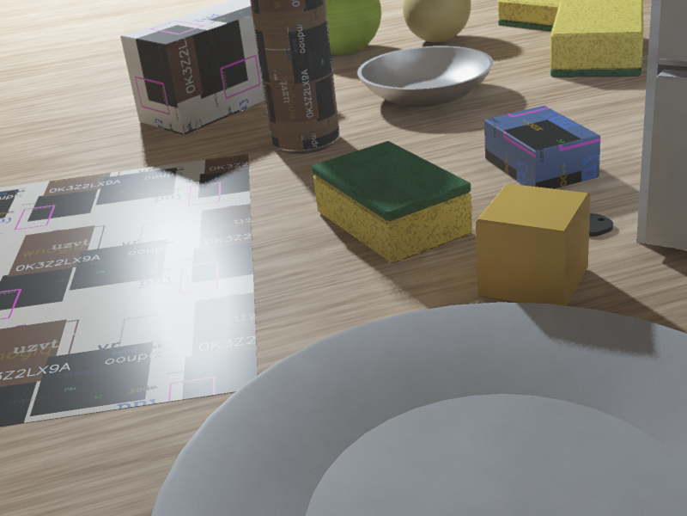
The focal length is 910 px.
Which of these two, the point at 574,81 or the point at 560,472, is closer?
the point at 560,472

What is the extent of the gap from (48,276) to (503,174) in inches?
11.85

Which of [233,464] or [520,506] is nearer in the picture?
[520,506]

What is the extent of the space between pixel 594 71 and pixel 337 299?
0.38 meters

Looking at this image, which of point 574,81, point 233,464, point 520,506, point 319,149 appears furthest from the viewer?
point 574,81

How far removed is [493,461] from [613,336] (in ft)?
0.30

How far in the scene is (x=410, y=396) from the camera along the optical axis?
1.322ft

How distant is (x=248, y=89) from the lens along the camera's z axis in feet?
2.54

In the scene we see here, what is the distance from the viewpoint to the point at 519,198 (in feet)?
1.55

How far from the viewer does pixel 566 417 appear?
38.3 cm

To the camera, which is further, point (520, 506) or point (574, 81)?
point (574, 81)

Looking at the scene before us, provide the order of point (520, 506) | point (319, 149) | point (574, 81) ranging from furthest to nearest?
point (574, 81) > point (319, 149) > point (520, 506)

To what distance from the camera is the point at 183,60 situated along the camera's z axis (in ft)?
2.35

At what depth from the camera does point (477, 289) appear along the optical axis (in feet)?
1.60

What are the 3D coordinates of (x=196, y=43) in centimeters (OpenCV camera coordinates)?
(-11.7, -17.1, 72.2)

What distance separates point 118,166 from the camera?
69.4 centimetres

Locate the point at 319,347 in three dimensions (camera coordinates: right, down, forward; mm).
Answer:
(-12, 42, 426)

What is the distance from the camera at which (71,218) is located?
619mm

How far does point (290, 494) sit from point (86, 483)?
9.2cm

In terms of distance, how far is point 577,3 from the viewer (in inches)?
32.63

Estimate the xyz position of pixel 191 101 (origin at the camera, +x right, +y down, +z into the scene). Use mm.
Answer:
(-123, -127, 735)

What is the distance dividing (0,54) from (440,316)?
777 mm

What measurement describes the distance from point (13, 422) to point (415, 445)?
0.627 feet
